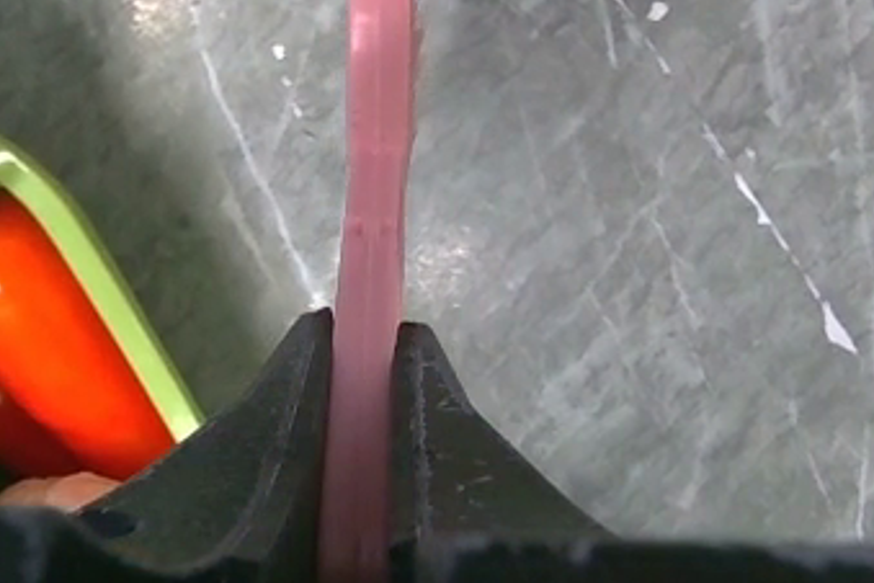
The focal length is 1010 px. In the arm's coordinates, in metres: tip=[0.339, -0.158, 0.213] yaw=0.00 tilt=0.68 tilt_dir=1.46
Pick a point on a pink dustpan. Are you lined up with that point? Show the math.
Pink dustpan: at (362, 339)
Spot straight below the gripper: (351, 154)
Error right in the picture ≈ -0.002 m
Error up in the picture ≈ 0.008 m (as if seen from straight overhead; perspective puts the point's pixel below the landing spot)
Picture right, in the arm's axes = (cos(yaw), sin(yaw)) = (cos(0.00), sin(0.00)) = (1.000, 0.000)
Picture up, in the arm's axes = (-sin(yaw), cos(yaw)) = (0.000, 1.000)
Move = error right · picture right + error up · picture up = -0.002 · (1.000, 0.000) + 0.008 · (0.000, 1.000) = (-0.002, 0.008) m
New position = tip + move = (0.339, -0.158) + (-0.002, 0.008) = (0.337, -0.150) m
Length of the move = √((-0.002)² + 0.008²) = 0.008 m
Lined up (within 0.02 m)? 0.008 < 0.02, so yes
